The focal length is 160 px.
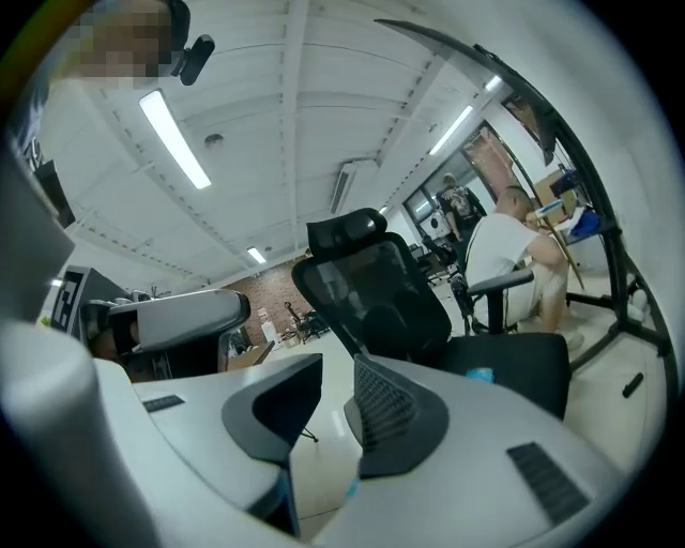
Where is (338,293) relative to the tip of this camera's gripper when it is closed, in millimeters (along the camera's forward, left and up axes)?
(427, 1, -16)

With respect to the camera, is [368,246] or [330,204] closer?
[368,246]

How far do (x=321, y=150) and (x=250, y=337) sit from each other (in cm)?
482.5

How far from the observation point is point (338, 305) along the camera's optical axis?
1.686ft

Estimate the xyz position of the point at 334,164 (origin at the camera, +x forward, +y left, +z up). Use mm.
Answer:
(2504, 113, 1897)

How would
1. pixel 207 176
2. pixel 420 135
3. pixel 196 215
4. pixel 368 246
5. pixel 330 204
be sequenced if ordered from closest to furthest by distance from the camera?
pixel 368 246 < pixel 207 176 < pixel 196 215 < pixel 420 135 < pixel 330 204

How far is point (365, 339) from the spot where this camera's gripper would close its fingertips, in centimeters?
41.4

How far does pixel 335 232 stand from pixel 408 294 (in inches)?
14.26

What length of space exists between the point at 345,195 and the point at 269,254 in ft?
9.413

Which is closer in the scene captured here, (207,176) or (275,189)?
(207,176)

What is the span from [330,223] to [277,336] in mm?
4364

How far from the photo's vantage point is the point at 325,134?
1837 mm

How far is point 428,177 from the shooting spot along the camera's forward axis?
368.5cm

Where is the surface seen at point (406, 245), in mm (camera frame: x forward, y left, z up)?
(687, -291, 122)

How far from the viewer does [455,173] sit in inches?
120.21

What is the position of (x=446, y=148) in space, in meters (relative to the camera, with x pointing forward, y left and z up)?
(2.764, -2.434, 2.873)

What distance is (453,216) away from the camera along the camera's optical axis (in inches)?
69.93

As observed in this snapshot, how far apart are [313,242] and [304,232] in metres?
4.213

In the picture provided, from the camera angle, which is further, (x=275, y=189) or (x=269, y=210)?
(x=269, y=210)

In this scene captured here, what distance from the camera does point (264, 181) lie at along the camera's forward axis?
2194 millimetres

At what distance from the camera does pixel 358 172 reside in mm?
2527

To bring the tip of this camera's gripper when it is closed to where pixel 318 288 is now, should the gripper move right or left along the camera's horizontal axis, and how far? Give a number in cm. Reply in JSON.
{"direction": "left", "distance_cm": 6.8}

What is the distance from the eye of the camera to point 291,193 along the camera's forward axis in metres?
2.504

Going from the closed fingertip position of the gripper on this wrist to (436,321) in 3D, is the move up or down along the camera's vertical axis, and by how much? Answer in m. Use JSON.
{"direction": "down", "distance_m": 0.137}

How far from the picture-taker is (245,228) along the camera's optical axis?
10.034 feet

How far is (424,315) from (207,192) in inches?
111.90

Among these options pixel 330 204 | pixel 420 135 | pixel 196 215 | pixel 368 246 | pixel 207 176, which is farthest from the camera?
pixel 330 204
